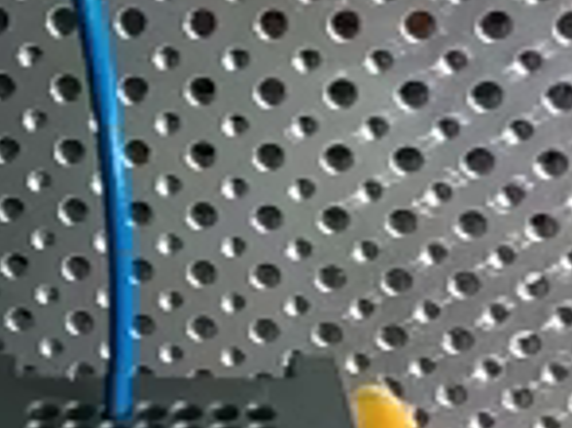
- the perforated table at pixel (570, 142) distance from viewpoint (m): 0.348
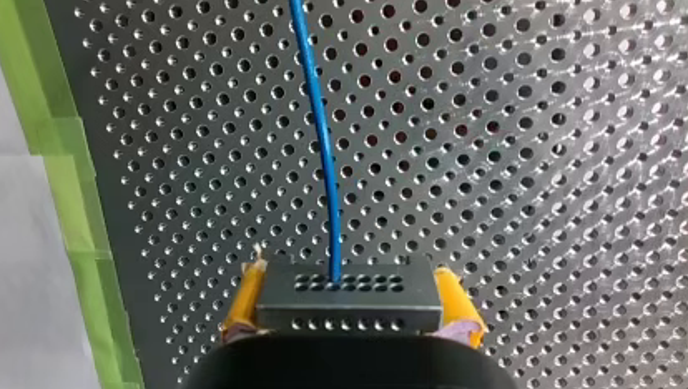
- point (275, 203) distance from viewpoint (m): 0.375
